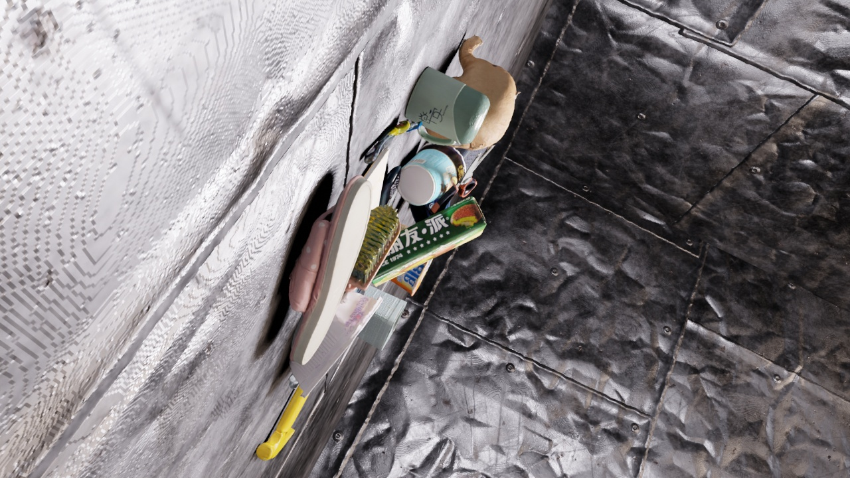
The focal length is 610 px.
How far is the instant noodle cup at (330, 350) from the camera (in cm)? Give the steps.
Opposite edges: (371, 298), (298, 387)
Real size across the line of sight ≈ 18.6 cm
Size in the image = √((371 - 298)² + (387 - 298)²) = 115 px
Distance from the camera = focal length × real size / size in the image = 610 × 18.6 / 115 = 98.7 cm
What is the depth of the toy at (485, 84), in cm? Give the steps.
Opposite edges: (477, 35), (477, 149)
Real size across the line of sight ≈ 19.3 cm
Size in the image = 149 - 35 = 114 px
Distance from the camera = focal length × real size / size in the image = 610 × 19.3 / 114 = 103.3 cm
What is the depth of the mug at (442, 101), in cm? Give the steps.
Opposite edges: (409, 93), (479, 128)
Real size across the line of sight ≈ 11.9 cm
Size in the image = √((479 - 409)² + (128 - 93)²) = 78 px
Distance from the camera = focal length × real size / size in the image = 610 × 11.9 / 78 = 93.1 cm
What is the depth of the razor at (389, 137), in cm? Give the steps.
Opposite edges: (366, 163), (420, 121)
Real size across the line of sight ≈ 9.3 cm
Size in the image = √((420 - 366)² + (163 - 121)²) = 68 px
Distance from the camera = focal length × real size / size in the image = 610 × 9.3 / 68 = 83.4 cm
